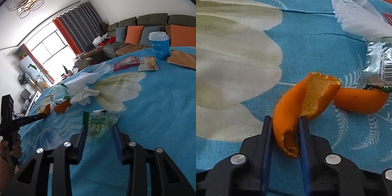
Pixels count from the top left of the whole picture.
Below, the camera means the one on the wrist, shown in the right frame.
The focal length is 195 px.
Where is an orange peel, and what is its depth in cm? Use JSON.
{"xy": [305, 103], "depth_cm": 12.6}
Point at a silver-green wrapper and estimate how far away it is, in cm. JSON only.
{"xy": [384, 62], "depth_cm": 14.5}
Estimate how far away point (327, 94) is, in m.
0.13
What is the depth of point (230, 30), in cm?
16.1
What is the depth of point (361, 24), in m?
0.19
